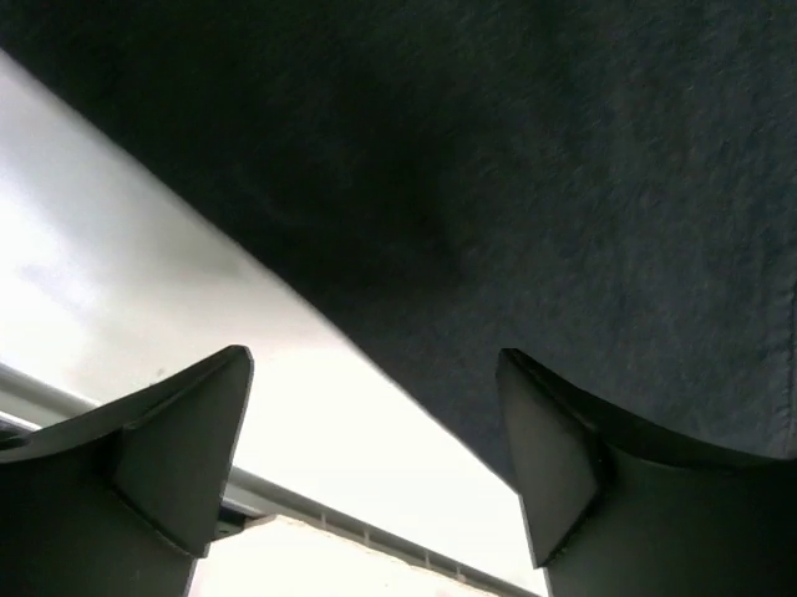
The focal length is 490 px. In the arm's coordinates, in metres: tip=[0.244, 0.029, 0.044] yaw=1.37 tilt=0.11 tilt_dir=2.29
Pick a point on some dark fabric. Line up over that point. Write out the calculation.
Dark fabric: at (561, 187)
Where the gripper would land: (368, 284)
Gap right in the image ≈ 0.058 m
Gap up in the image ≈ 0.039 m
Image right, in the arm's axes = (cos(yaw), sin(yaw)) = (cos(1.37), sin(1.37)) = (0.199, 0.980)
Image up, in the arm's axes = (-sin(yaw), cos(yaw)) = (-0.980, 0.199)
Move = gap right · image right + gap up · image up = 0.058 · (0.199, 0.980) + 0.039 · (-0.980, 0.199) = (-0.027, 0.065) m
Target = tip + move = (0.244, 0.029) + (-0.027, 0.065) = (0.217, 0.094) m
Distance to move = √((-0.027)² + 0.065²) = 0.070 m
Already lined up (within 0.02 m)? 0.070 ≥ 0.02, so no
